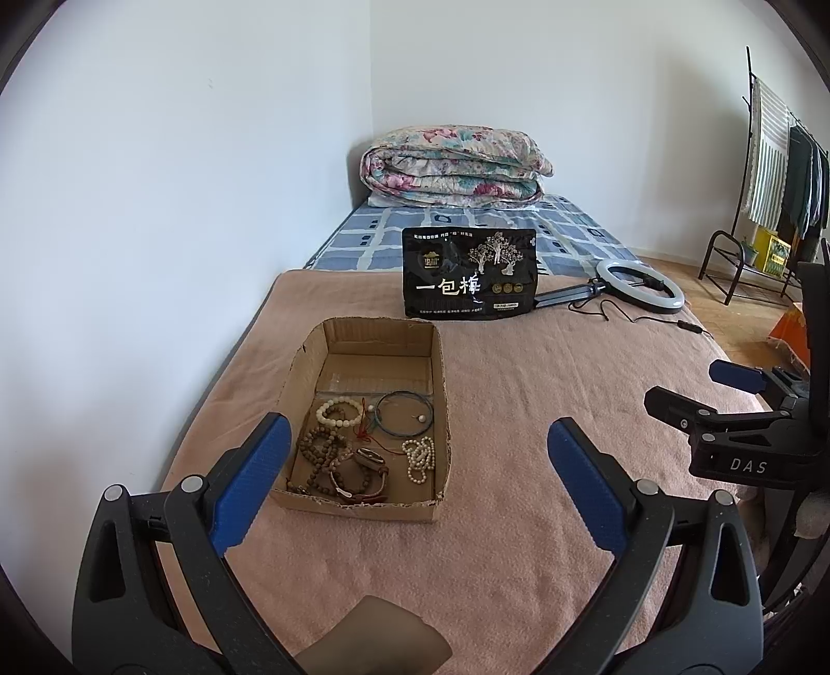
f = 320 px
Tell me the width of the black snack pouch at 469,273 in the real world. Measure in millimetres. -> 159 millimetres
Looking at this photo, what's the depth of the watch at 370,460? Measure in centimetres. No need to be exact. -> 30 centimetres
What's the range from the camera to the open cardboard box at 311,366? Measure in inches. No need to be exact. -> 16 inches
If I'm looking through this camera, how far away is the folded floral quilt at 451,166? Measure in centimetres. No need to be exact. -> 110 centimetres
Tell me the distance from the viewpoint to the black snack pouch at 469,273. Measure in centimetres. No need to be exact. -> 53 centimetres
